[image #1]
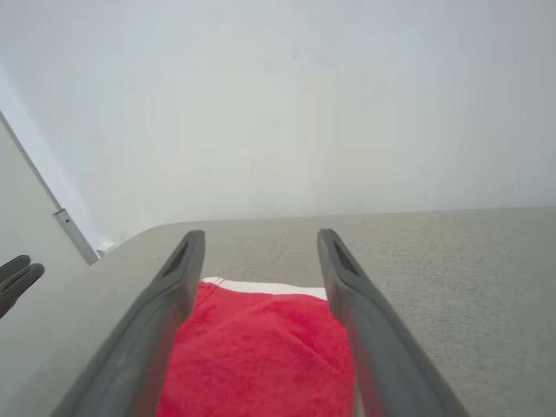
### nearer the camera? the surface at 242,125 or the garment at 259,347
the garment at 259,347

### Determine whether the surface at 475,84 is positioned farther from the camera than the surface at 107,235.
no

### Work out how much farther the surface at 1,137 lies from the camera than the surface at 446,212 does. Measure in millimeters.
508 mm

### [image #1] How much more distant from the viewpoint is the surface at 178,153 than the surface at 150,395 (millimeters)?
644 mm

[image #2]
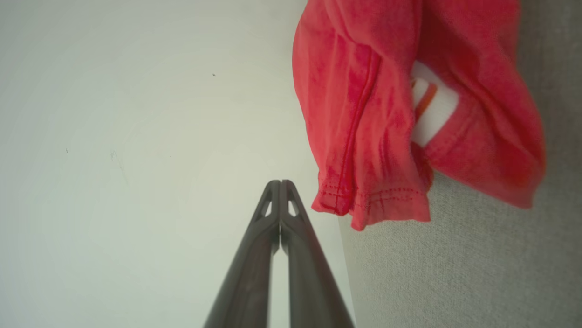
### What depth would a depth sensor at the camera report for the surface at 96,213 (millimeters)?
584 mm

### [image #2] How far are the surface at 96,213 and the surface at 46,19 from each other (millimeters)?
470 mm

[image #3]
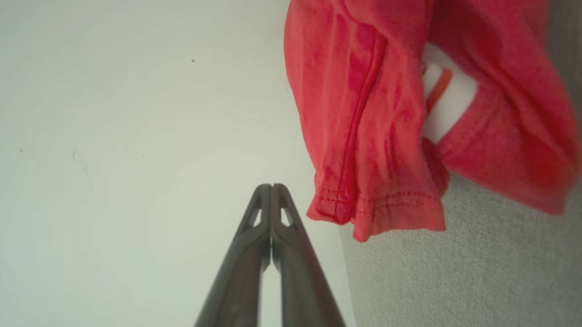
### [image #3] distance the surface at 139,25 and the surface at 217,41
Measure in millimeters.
144 mm

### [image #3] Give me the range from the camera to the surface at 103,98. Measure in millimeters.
512 mm

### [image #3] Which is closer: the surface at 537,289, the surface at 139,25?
the surface at 537,289

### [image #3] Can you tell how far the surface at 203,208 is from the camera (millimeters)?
601 mm

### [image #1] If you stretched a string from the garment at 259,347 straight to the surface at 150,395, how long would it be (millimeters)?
128 mm

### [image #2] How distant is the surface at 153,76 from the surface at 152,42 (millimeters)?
73 mm

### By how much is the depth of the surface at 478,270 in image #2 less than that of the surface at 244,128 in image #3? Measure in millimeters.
376 mm

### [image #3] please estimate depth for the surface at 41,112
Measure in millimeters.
507 mm

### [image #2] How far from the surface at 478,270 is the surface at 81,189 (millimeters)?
791 mm

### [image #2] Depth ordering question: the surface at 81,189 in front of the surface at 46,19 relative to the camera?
no

